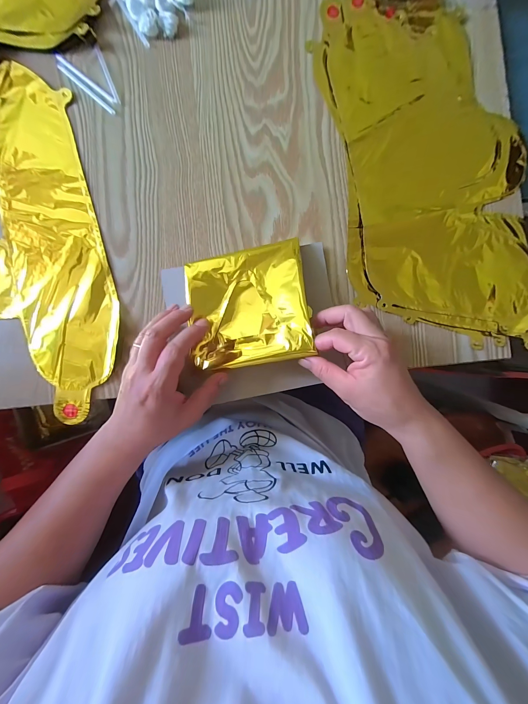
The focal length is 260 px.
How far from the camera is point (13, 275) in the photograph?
304mm

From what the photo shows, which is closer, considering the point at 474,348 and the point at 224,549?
the point at 224,549

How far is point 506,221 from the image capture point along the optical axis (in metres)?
0.336

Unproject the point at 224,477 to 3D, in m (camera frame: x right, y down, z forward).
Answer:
(-0.041, 0.130, 0.274)

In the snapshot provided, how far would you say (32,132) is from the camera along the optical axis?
12.24 inches

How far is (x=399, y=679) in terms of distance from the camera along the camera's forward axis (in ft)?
0.439

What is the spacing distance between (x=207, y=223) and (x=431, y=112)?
0.319 metres

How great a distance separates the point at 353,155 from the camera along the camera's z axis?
0.330 meters

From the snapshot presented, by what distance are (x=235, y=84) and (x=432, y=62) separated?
25.3 centimetres

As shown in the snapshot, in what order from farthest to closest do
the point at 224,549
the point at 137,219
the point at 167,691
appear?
the point at 137,219 → the point at 224,549 → the point at 167,691

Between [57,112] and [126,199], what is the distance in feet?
0.432

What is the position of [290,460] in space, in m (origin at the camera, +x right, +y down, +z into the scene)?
(0.032, 0.130, 0.317)

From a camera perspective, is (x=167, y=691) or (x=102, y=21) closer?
(x=167, y=691)

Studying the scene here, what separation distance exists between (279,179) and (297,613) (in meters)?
0.404

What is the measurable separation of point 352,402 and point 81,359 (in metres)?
0.293

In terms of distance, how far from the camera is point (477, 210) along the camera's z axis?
13.24 inches

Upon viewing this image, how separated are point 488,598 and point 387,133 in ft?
1.554

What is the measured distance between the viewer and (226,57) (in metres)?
0.329

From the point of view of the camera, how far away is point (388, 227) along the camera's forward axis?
1.064ft

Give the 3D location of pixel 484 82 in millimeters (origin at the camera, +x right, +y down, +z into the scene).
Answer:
(287, -350, 344)

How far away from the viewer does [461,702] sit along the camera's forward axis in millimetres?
128

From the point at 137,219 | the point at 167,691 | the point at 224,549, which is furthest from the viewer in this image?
the point at 137,219
